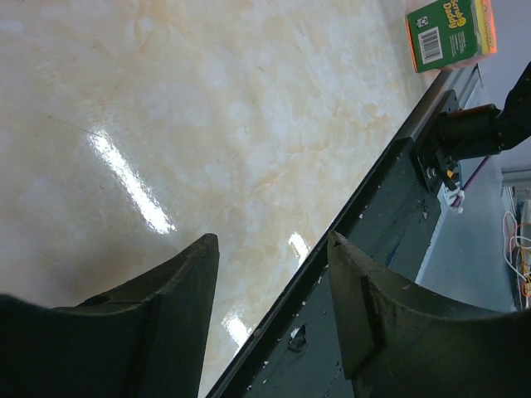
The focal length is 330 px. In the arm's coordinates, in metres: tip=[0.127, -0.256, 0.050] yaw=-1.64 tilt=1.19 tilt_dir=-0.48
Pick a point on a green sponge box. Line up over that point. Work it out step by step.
Green sponge box: pixel (452, 32)
Where the gripper would land: (220, 242)
Gap right in the picture ≈ 0.272 m
Gap up in the picture ≈ 0.237 m
Picture right, in the arm's axes = (cos(yaw), sin(yaw)) = (cos(-1.64), sin(-1.64)) = (-0.069, -0.998)
Picture up, in the arm's axes = (-sin(yaw), cos(yaw)) = (0.998, -0.069)
Move = gap right × picture right + gap up × picture up = 0.272 × (-0.069, -0.998) + 0.237 × (0.998, -0.069) = (0.218, -0.288) m
Target = tip + move = (0.127, -0.256) + (0.218, -0.288) = (0.345, -0.544) m
Length of the move = √(0.218² + (-0.288)²) = 0.361 m
Lined up to begin with (within 0.02 m)? 0.361 ≥ 0.02, so no
